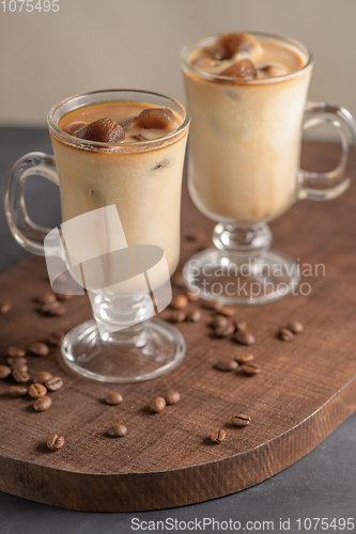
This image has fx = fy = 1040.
the glass mug handle at (18, 205) width (real) (m): 0.031
bigger one among the glass mug at (110, 237) and the glass mug base at (124, 351): glass mug
physical length of the glass mug handle at (18, 205) (m): 0.054
